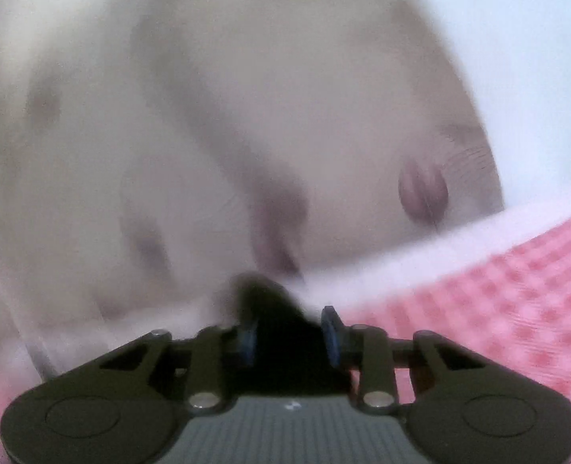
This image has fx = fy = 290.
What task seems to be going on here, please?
Possibly handling some fabric, though it's unclear.
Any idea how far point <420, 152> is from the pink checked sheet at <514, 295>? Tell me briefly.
The distance is about 144 mm.
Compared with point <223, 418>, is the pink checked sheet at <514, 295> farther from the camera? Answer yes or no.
Yes
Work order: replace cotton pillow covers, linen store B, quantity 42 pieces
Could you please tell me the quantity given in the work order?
42 pieces
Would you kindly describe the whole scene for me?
A dark gripper reaches in from the bottom of the view. Beyond it is a greyish, fabric-like surface with darker purplish-brown patches, and a pink and white checked area lies to the right. A pale bluish-white area fills the upper right corner.
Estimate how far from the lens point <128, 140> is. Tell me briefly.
Roughly 261 mm from the viewpoint.
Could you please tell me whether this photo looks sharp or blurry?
It looks blurry, with much of the scene soft and out of focus.
